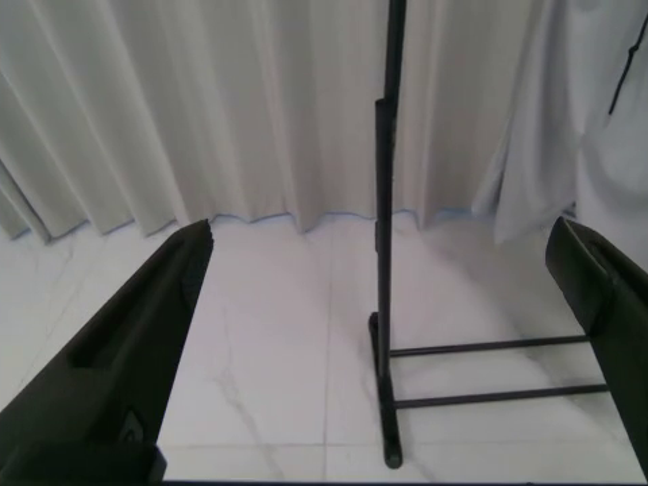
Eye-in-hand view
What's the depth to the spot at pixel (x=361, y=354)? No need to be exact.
1.2 m.
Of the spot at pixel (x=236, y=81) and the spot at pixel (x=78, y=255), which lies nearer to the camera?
The spot at pixel (x=236, y=81).
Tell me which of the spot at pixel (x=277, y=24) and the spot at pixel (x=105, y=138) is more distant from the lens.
The spot at pixel (x=105, y=138).
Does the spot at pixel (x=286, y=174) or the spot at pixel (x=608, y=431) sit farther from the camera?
The spot at pixel (x=286, y=174).
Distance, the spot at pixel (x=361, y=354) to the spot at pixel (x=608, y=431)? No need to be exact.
0.6 m.
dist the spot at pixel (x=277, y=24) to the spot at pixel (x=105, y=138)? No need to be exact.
0.6 m.
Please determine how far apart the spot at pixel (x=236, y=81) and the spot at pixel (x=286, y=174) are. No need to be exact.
0.3 m.
